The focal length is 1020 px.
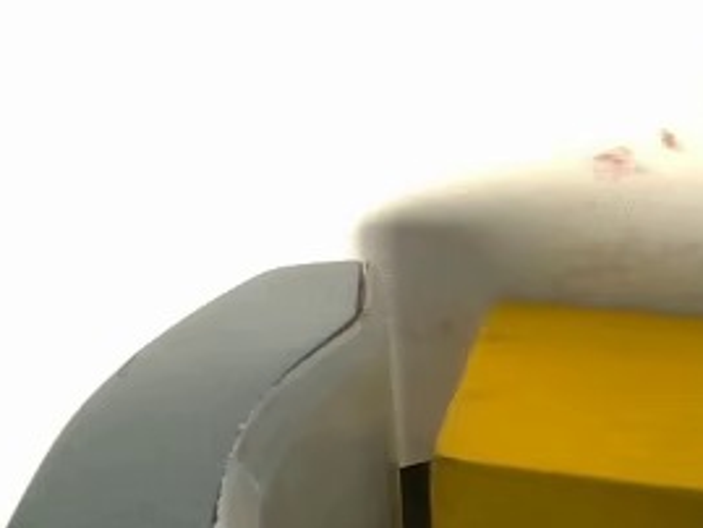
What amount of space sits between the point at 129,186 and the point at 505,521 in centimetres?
8.3

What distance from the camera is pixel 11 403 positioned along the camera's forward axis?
0.196 m

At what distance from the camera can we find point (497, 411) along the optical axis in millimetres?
123

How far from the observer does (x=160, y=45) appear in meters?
0.151

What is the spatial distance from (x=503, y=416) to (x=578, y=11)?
51 millimetres

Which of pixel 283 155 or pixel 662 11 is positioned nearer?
pixel 662 11

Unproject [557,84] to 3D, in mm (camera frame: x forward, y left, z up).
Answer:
(135, -27, 23)

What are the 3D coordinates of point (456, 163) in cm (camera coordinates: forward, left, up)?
(14.5, -1.5, 1.4)

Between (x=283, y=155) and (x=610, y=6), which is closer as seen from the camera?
(x=610, y=6)

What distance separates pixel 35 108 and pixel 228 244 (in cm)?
3.6

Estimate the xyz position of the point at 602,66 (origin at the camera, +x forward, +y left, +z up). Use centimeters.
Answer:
(13.3, -3.2, 2.5)

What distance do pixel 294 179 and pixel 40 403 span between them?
0.075m

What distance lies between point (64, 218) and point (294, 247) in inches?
1.59

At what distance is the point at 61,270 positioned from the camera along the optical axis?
6.95 inches

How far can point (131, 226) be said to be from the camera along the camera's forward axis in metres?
0.167

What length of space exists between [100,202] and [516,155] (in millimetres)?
68

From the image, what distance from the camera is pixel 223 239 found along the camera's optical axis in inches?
6.43

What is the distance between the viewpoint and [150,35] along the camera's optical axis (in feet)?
0.494

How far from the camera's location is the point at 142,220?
0.167m

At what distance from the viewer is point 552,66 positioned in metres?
0.135
